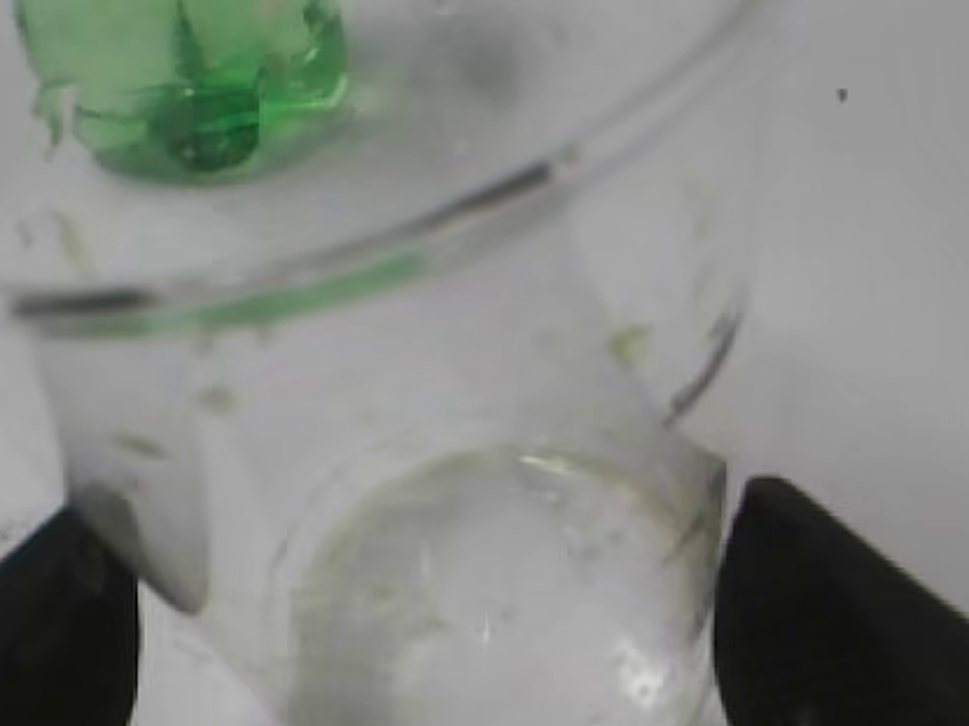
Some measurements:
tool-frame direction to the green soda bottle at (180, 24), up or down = Up
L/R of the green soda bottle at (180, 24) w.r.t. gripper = Left
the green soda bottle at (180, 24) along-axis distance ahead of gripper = 10.6 cm
